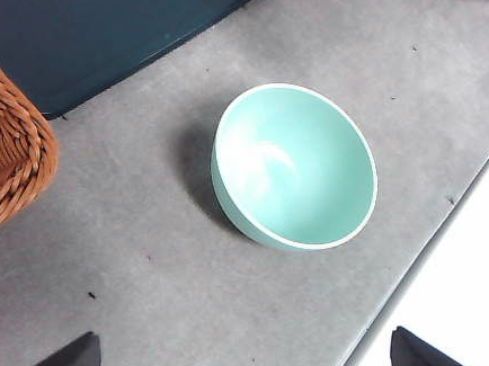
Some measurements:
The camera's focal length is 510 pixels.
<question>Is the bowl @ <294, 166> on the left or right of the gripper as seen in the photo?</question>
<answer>The side of the gripper that the bowl @ <294, 166> is on is the right.</answer>
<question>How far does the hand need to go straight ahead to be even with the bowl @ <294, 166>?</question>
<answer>Along the gripper's pointing direction, the bowl @ <294, 166> lies ahead of the fingertips by 11 inches.</answer>
